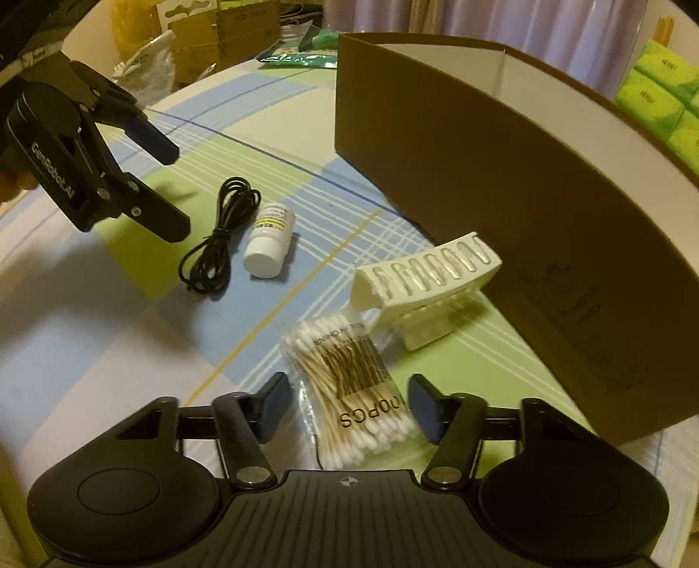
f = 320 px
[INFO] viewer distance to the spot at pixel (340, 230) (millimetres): 231
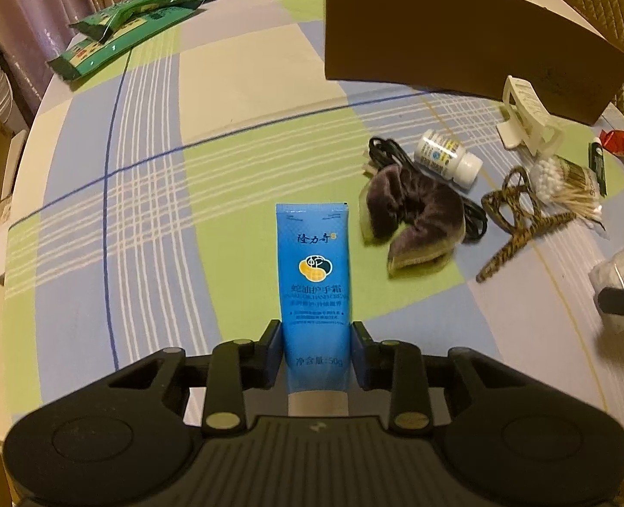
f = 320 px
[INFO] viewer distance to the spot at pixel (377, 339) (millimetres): 166
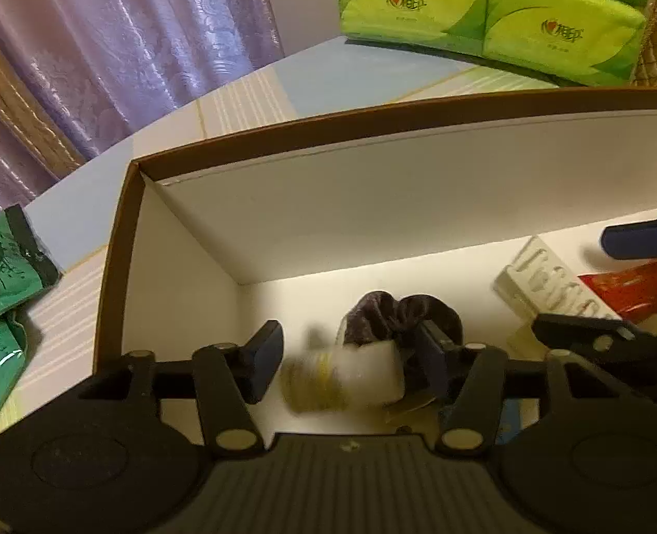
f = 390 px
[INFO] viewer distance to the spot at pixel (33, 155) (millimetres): 908
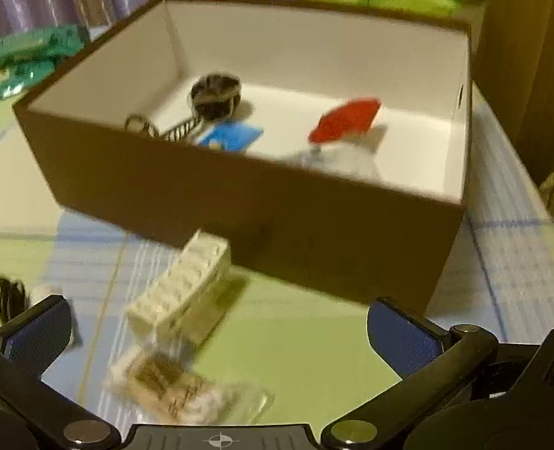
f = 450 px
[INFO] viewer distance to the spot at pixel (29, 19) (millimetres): 1334
